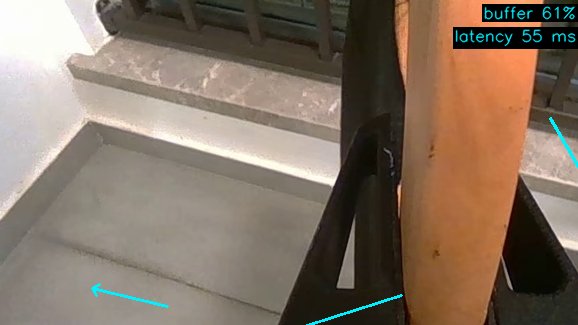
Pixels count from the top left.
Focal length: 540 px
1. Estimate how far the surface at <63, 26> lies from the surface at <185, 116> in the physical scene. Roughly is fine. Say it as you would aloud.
Twenty-eight centimetres.
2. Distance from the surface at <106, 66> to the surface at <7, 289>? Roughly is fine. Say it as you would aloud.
Forty-eight centimetres.
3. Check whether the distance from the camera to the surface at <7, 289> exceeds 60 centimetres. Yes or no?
Yes.
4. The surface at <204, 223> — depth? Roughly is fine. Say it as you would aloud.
One hundred seventeen centimetres.
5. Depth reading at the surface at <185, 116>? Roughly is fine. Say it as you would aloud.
One hundred twelve centimetres.
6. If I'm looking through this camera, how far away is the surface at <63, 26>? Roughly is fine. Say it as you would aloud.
One hundred eleven centimetres.
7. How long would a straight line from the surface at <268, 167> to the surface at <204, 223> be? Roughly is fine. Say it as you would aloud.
Eighteen centimetres.
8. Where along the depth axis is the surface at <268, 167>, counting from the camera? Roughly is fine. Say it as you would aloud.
One hundred twelve centimetres.
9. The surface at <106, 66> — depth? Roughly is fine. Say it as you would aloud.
One hundred eight centimetres.
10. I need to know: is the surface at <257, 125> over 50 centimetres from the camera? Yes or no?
Yes.
